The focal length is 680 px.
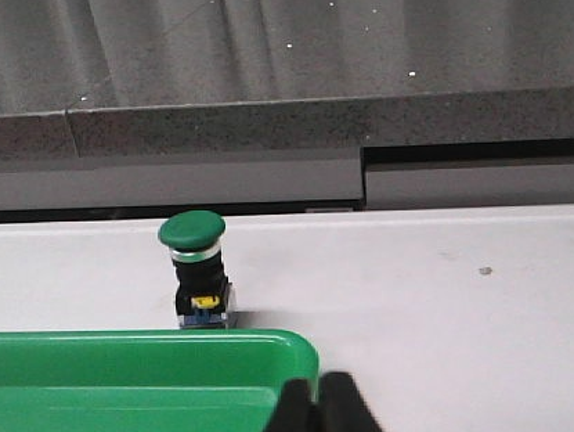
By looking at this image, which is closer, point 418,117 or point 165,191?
point 418,117

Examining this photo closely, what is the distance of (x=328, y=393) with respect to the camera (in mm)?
102

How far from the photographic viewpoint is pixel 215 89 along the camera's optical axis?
0.559 meters

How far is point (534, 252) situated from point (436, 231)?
7.4cm

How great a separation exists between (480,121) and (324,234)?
0.143 m

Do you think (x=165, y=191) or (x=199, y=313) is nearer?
(x=199, y=313)

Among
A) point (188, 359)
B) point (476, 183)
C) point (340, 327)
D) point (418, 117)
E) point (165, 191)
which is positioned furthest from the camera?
point (165, 191)

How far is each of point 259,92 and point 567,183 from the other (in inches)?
9.88

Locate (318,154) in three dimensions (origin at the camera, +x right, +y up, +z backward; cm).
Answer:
(2.5, 4.8, -53.5)

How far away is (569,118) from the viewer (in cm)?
48.5

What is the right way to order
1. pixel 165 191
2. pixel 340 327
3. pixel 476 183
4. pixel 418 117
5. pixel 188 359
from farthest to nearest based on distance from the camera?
1. pixel 165 191
2. pixel 476 183
3. pixel 418 117
4. pixel 340 327
5. pixel 188 359

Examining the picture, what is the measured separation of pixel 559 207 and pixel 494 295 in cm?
13.4

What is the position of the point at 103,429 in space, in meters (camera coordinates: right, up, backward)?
(-0.098, -0.114, -0.363)

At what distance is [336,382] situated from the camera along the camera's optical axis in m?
0.108

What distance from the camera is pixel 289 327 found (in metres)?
0.427

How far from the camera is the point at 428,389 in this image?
364mm

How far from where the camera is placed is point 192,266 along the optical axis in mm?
390

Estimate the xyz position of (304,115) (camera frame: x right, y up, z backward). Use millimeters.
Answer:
(14, 75, -513)

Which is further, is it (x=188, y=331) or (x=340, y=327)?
(x=340, y=327)

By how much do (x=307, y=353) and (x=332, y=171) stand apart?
220mm

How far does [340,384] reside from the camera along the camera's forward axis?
10.7 centimetres

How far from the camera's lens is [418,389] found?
0.365 m

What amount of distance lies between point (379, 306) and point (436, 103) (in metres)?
0.159
